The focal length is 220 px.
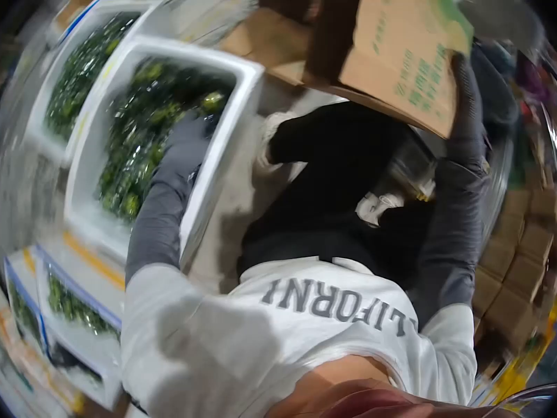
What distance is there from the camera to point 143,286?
200 mm

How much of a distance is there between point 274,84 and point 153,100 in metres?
0.375

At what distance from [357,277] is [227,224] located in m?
0.532

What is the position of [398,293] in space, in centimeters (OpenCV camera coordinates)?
(15.5, 10.8, 23.0)

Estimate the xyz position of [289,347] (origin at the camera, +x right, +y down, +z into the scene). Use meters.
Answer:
(0.011, 0.124, 0.164)

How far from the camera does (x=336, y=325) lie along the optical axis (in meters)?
0.192

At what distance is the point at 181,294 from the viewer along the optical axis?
0.190 metres

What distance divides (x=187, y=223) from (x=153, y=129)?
0.258 metres

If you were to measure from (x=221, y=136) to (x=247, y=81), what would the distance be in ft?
0.410

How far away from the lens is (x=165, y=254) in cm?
31.4

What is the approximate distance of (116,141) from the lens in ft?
1.397

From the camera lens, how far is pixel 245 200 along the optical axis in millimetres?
695

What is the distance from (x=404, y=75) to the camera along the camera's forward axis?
0.146m

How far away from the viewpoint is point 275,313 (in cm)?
18.5

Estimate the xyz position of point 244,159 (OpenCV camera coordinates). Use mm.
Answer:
(-110, -159, 674)

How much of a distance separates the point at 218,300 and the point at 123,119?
20.55 inches

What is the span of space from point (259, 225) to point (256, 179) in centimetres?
27.0

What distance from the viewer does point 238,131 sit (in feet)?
2.139
